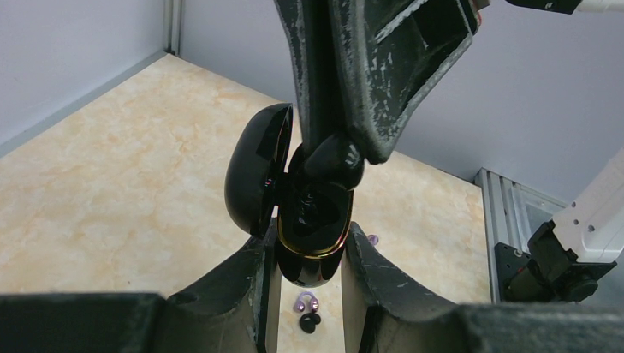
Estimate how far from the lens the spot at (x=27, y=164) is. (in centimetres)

Looks like 48.5cm.

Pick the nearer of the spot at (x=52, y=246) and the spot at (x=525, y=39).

The spot at (x=52, y=246), by the look of it.

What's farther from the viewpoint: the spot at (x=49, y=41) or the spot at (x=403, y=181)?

The more distant is the spot at (x=403, y=181).

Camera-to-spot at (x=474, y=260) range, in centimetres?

I'd say 59.8cm.

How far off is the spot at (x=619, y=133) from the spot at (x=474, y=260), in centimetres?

My estimate is 38.5cm.

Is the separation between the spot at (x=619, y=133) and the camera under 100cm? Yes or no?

Yes.

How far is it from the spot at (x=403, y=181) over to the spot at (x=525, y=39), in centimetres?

Just about 31.8cm.

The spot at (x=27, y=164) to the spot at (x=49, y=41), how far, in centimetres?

I get 18.1cm.

